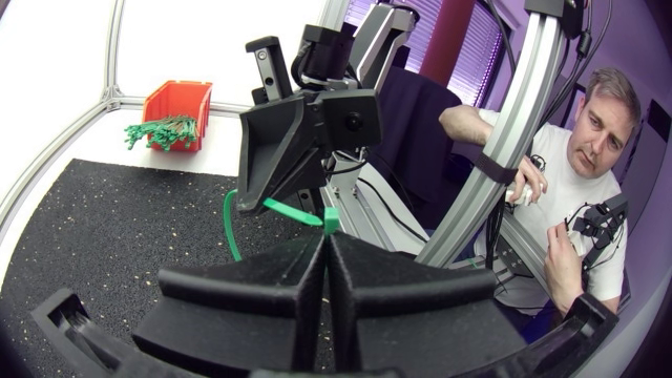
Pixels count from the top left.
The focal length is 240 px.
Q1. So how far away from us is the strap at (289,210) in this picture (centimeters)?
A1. 10.3 cm

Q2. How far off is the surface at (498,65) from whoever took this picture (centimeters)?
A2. 270.0 cm

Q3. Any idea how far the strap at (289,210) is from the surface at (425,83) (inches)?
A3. 37.8 in

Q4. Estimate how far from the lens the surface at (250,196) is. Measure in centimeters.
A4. 11.3 cm

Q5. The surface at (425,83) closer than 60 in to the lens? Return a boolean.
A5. True

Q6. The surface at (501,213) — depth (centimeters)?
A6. 19.5 cm

